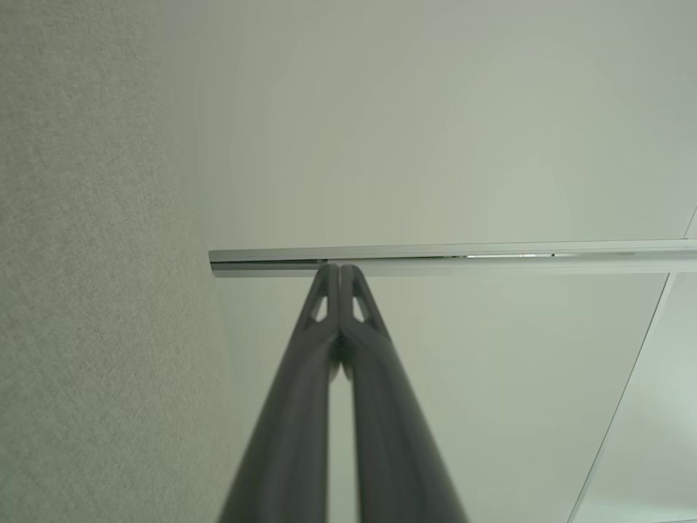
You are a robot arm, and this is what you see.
**Camera-to-point at (215, 119) range in inches?**
around 24.7 inches

**Estimate how far from the lens the point at (500, 91) is. Answer in inches.**
around 24.4 inches

**What's the z-distance of the point at (209, 178) from the camera in inches?**
around 26.6 inches

**Can you tell how far the point at (202, 388) is from the camera in inches?**
around 15.0 inches

**Give me the range from the camera to the point at (14, 388). Answer in inches.**
around 6.4 inches

**distance from camera to the point at (604, 362) in inches?**
around 36.4 inches

